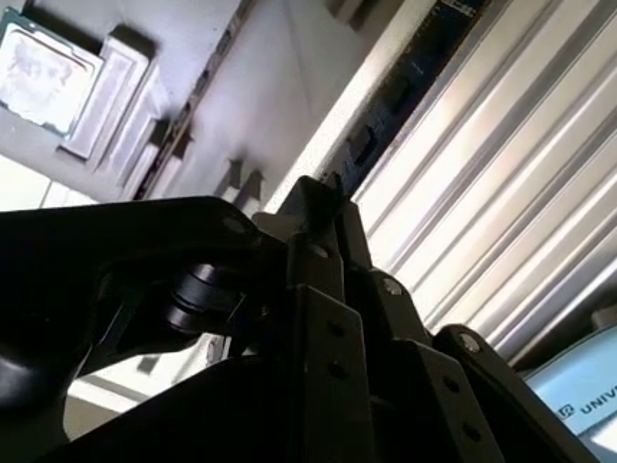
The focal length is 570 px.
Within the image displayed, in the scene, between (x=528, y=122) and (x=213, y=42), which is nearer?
(x=213, y=42)

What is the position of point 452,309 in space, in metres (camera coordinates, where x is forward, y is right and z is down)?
(0.304, 0.077, 0.042)

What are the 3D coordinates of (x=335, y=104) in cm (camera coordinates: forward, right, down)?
(24.0, 1.1, -5.3)

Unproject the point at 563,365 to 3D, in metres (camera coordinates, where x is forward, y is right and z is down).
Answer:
(0.280, 0.125, 0.066)

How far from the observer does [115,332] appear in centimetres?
9.2

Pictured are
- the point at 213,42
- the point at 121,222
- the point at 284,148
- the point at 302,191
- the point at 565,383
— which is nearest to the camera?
the point at 121,222

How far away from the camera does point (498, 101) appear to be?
24.8cm

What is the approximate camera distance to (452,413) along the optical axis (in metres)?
0.082

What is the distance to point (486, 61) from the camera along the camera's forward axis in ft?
0.783

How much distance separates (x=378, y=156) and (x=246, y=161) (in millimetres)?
117

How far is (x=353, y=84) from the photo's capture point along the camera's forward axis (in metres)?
0.238

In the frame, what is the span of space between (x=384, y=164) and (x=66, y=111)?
0.136 m

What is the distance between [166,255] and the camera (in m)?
0.094

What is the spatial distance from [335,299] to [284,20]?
0.153 meters

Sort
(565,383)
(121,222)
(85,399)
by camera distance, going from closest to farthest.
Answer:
(121,222) → (565,383) → (85,399)

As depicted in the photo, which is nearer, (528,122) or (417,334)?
(417,334)

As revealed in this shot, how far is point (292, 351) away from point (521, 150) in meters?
0.211

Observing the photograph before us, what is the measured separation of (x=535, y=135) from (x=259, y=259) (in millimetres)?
191

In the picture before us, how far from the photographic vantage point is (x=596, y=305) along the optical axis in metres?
0.309

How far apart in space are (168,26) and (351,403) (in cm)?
18.4

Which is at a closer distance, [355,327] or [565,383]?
[355,327]

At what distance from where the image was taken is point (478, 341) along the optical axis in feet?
0.386

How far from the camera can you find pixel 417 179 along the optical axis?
0.264 metres
